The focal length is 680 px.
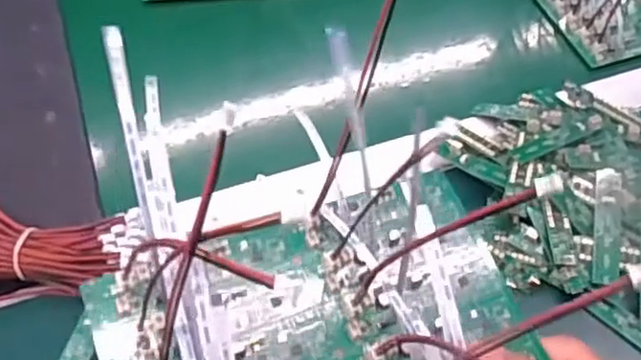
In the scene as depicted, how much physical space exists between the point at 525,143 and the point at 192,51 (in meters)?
0.315

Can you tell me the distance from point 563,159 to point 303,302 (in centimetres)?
27.6

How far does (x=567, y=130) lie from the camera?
49.9cm

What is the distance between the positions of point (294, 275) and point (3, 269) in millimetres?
254

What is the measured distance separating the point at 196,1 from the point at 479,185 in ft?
1.109

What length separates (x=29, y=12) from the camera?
2.117ft

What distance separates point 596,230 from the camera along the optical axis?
46.3 centimetres

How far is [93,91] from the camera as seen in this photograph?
0.591m

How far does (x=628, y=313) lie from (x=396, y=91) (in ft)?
0.844

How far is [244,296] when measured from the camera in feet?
0.961

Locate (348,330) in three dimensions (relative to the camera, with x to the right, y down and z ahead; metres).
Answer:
(0.013, 0.063, 0.291)

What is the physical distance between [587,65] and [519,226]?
0.189 meters

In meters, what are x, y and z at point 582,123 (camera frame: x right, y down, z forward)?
(0.199, -0.043, 0.503)

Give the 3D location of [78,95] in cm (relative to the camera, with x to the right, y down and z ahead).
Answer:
(-20.5, -7.3, 58.9)

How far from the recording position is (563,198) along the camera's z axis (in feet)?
1.536

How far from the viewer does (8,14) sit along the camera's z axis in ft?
2.116

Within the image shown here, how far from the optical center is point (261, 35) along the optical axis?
64.8 centimetres

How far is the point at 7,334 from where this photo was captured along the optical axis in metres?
0.472
